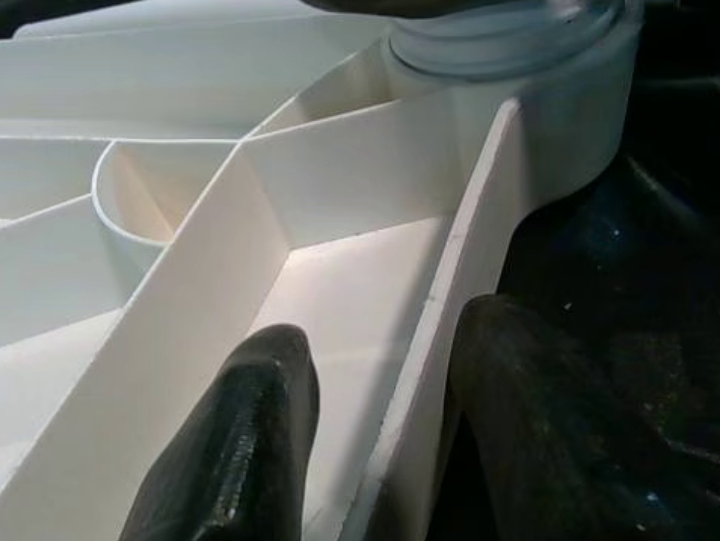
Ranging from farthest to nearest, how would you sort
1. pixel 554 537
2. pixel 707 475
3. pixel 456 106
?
pixel 456 106
pixel 707 475
pixel 554 537

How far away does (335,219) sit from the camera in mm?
166

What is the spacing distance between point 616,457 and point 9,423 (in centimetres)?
15.2

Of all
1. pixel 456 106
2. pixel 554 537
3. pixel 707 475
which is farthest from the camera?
pixel 456 106

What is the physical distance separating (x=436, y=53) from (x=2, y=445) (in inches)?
5.58

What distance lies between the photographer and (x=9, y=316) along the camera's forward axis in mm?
172

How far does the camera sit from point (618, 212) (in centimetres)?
15.0

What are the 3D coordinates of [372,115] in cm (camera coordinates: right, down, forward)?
(0.3, -3.6, 14.5)

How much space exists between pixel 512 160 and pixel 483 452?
0.214 feet

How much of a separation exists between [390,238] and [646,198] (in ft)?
0.203

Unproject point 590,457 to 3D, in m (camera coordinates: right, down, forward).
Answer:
(0.023, 0.019, 0.063)

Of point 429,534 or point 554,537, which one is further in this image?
point 429,534

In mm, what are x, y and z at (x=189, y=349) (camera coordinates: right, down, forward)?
(-37, 17, 132)

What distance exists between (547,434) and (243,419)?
0.108ft

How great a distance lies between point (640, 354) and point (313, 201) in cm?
8.5

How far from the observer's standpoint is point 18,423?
156mm

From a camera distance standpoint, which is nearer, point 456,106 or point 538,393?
point 538,393

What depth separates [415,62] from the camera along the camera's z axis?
0.459ft

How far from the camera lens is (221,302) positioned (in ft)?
0.472

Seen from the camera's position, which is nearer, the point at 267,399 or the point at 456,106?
the point at 267,399

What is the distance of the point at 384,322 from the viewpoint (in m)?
0.144

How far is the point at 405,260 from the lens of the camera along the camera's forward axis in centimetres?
15.5

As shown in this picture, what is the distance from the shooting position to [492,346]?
83 mm
